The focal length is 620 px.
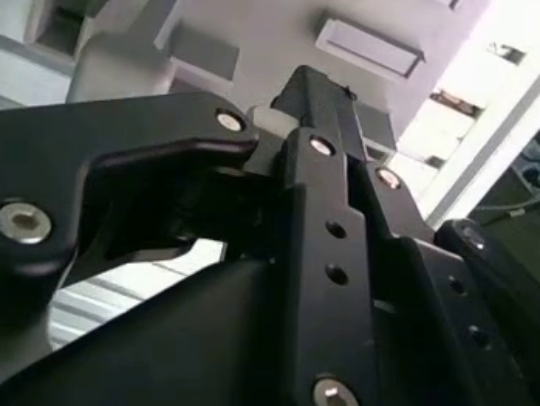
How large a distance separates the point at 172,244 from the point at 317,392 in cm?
5.4

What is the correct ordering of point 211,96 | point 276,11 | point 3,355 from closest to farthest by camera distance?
point 3,355 → point 211,96 → point 276,11

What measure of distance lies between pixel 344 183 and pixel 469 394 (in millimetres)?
47

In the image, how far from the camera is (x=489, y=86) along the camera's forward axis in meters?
0.343

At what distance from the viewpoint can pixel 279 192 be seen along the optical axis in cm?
10.9

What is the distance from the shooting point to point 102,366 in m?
0.068

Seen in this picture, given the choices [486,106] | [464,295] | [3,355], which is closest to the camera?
[3,355]

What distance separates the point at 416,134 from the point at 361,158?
243 mm

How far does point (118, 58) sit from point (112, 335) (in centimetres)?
13.3

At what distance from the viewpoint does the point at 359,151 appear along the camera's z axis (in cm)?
13.8

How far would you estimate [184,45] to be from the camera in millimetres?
305

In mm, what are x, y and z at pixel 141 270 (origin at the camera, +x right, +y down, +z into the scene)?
(-92, 47, 447)

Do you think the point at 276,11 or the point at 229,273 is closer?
the point at 229,273

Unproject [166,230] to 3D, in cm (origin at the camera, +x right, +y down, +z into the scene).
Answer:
(-1.9, 0.5, 11.4)

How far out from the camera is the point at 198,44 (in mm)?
312

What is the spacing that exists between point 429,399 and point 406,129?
287 millimetres

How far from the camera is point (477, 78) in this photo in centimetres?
34.0

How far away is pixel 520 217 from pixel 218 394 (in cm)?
147.3

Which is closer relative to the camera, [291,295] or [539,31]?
[291,295]

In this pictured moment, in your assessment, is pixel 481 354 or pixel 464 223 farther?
pixel 464 223

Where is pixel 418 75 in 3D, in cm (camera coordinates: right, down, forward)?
(8.2, -7.0, 33.1)

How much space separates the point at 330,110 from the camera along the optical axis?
14.9cm

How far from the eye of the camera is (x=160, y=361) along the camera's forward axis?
0.235 ft
